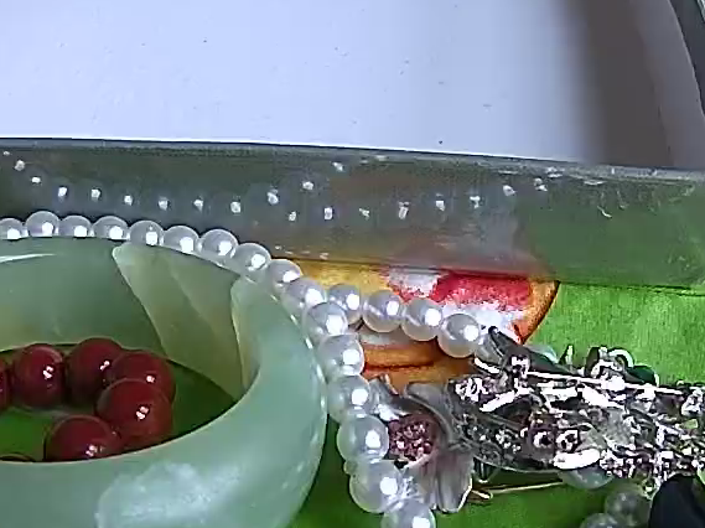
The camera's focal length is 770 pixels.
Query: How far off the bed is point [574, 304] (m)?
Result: It's 0.000 m up.
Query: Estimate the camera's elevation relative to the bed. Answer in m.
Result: The camera is at 0.116 m.
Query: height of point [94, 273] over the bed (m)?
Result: It's 0.017 m up.
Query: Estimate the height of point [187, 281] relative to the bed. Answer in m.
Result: Its height is 0.017 m.
